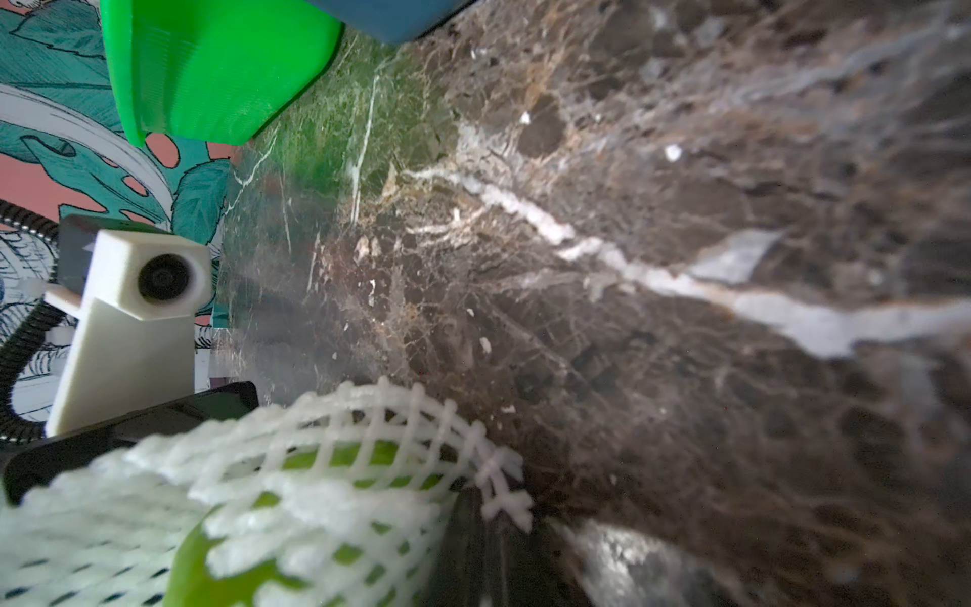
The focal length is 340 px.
1. fingertips to the green basket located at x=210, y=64, full move in tool frame pls
Report lengths in inches. Reply in plain English.
Move the gripper 6.5 inches left, 4.8 inches up and 7.2 inches forward.
